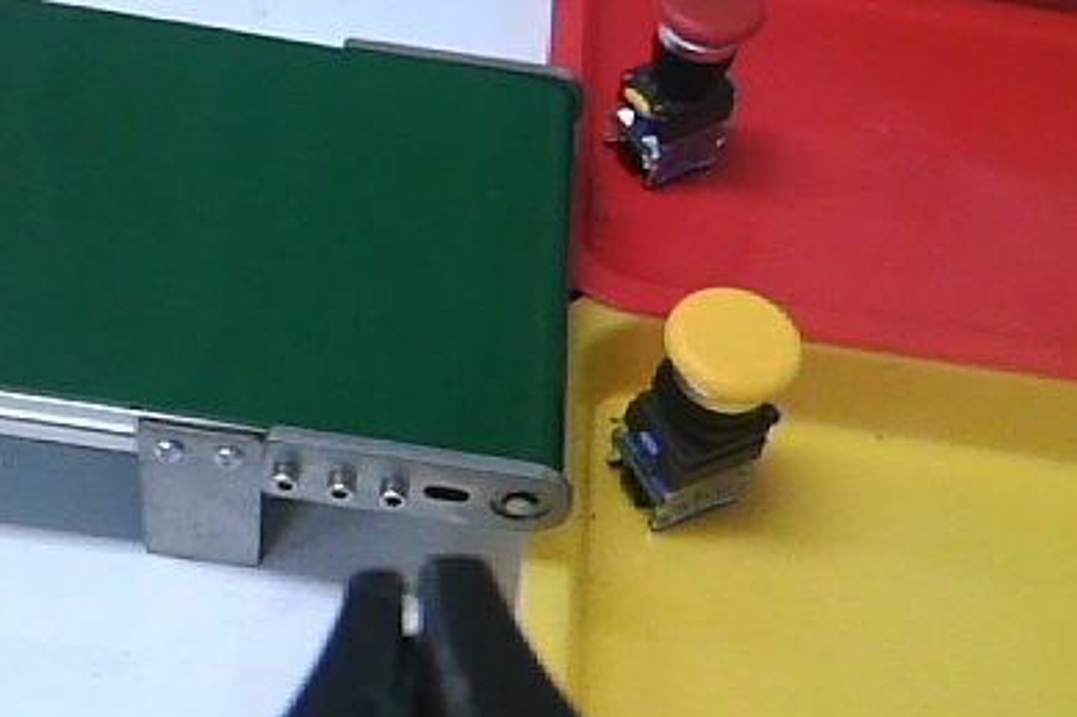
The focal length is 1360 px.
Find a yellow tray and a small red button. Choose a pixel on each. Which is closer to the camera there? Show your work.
Yellow tray: pixel (962, 690), depth: about 39.7 cm
Small red button: pixel (710, 6), depth: about 46.2 cm
Depths: 39.7 < 46.2
Closer: yellow tray
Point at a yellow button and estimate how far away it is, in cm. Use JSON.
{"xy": [729, 339], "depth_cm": 37.4}
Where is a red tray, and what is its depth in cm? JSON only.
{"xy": [1017, 145], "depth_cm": 54.7}
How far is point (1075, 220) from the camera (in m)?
0.524
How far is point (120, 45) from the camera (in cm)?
42.9
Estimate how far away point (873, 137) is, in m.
0.543
